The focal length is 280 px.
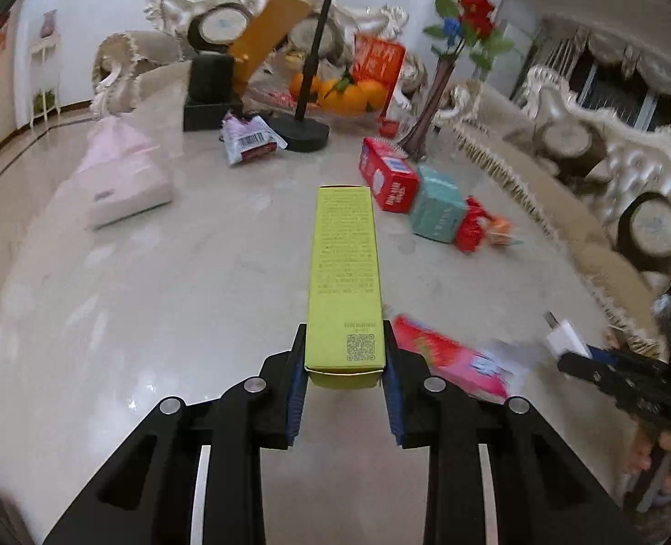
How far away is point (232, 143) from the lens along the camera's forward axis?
0.295m

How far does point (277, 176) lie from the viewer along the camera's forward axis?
0.306m

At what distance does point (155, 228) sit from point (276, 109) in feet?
1.111

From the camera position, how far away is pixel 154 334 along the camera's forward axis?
0.480 ft

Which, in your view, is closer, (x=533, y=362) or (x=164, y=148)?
(x=533, y=362)

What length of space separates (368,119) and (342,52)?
4.260 feet

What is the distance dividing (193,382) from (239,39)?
25.11 inches

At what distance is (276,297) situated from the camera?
19.1cm

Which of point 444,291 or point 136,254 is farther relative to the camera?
point 444,291

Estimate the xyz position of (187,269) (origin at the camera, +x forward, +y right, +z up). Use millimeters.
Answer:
(188, -109, 2)

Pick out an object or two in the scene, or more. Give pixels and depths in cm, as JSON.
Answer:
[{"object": "purple-and-white packet", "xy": [250, 139], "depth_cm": 30.3}, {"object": "table", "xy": [160, 297], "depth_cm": 16.5}, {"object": "yellow-green carton", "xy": [346, 279], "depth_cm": 11.0}]

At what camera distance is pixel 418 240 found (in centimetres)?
28.2

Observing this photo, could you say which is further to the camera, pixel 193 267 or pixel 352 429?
pixel 193 267

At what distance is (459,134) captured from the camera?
3.576 feet

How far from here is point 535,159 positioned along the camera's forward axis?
1.090 meters

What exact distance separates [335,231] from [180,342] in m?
0.114

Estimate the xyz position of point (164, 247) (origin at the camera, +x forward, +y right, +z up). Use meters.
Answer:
(0.194, -0.137, 0.019)

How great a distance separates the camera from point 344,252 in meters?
0.118
